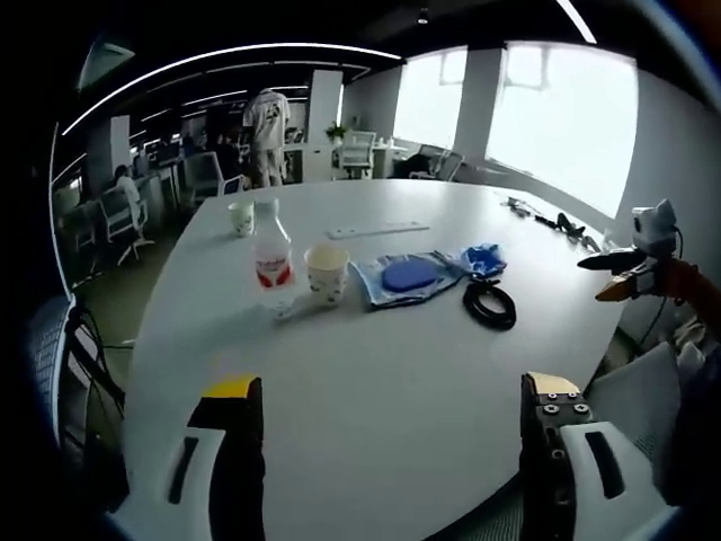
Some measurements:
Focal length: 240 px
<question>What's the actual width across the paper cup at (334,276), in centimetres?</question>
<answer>5.5 cm</answer>
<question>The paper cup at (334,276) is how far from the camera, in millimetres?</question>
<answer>328 mm</answer>
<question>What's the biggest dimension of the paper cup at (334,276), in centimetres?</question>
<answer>9.7 cm</answer>
